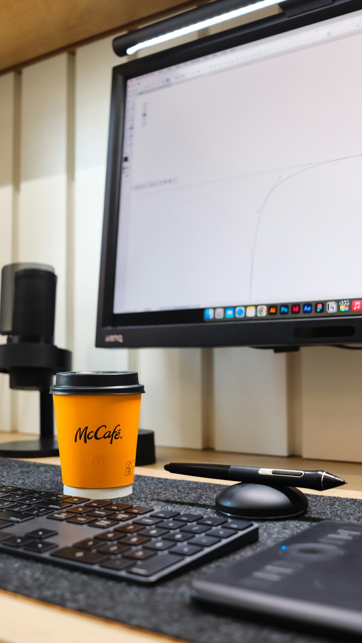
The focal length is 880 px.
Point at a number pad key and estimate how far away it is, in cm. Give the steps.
Pixel: (80, 555)
Edge pixels: (51, 553), (105, 557)
Apparent size = sqrt((105 - 51)^2 + (557 - 553)^2) = 54 px
Actual size ≈ 3.5 cm
Depth = focal length * actual size / apparent size = 880 * 3.5 / 54 = 57.0 cm
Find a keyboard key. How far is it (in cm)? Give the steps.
Pixel: (154, 564)
Edge pixels: (127, 573), (181, 557)
Apparent size = sqrt((181 - 127)^2 + (573 - 557)^2) = 56 px
Actual size ≈ 3.6 cm
Depth = focal length * actual size / apparent size = 880 * 3.6 / 56 = 56.6 cm
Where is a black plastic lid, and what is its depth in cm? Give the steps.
Pixel: (96, 383)
Edge pixels: (50, 386), (142, 384)
Apparent size = sqrt((142 - 50)^2 + (386 - 384)^2) = 92 px
Actual size ≈ 7.9 cm
Depth = focal length * actual size / apparent size = 880 * 7.9 / 92 = 75.6 cm
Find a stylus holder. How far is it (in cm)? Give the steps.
Pixel: (261, 501)
Edge pixels: (215, 500), (307, 503)
Apparent size = sqrt((307 - 215)^2 + (503 - 500)^2) = 92 px
Actual size ≈ 7.3 cm
Depth = focal length * actual size / apparent size = 880 * 7.3 / 92 = 69.8 cm
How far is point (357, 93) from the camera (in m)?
0.928
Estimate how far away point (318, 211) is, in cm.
94.0
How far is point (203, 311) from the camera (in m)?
1.020
